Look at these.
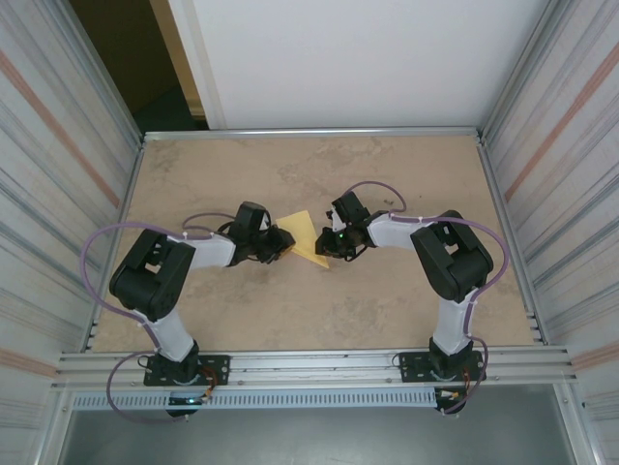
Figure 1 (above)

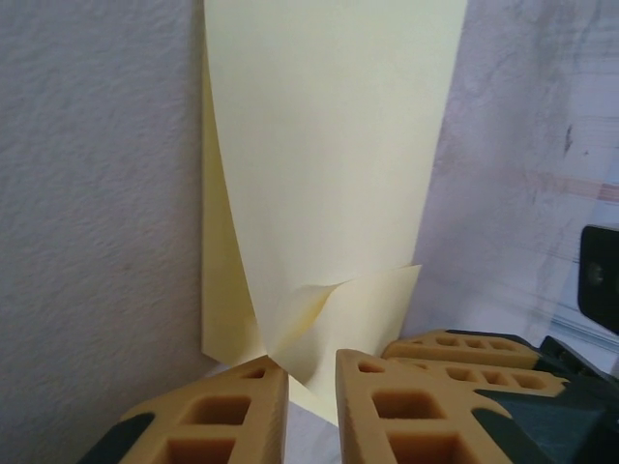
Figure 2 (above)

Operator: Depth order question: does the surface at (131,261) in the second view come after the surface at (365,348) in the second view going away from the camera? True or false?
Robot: False.
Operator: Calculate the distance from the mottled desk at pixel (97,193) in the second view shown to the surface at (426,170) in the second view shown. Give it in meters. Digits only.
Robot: 0.117
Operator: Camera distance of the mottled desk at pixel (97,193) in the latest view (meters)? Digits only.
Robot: 0.064
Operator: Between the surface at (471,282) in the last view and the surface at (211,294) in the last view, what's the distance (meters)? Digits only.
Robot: 0.187
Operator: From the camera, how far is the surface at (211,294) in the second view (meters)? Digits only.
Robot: 0.087
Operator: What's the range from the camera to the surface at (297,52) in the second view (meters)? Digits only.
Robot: 0.086
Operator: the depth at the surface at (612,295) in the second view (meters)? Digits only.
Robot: 0.154
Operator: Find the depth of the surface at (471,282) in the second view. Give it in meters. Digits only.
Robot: 0.227
